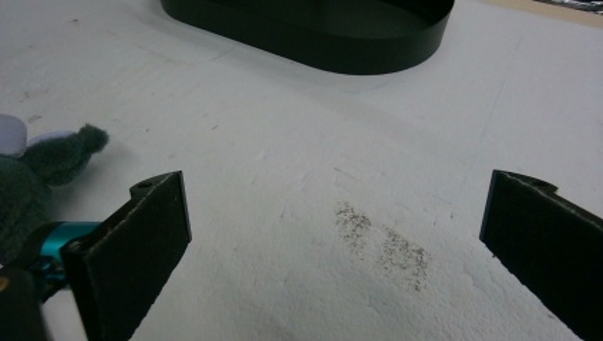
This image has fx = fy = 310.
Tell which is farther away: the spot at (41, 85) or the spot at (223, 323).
The more distant is the spot at (41, 85).
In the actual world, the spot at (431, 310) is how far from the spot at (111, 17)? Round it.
Looks like 14 in.
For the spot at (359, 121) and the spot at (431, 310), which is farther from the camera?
The spot at (359, 121) lies farther out.
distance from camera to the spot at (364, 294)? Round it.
5 in, roughly.
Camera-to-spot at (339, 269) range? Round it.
I'd estimate 6 in.
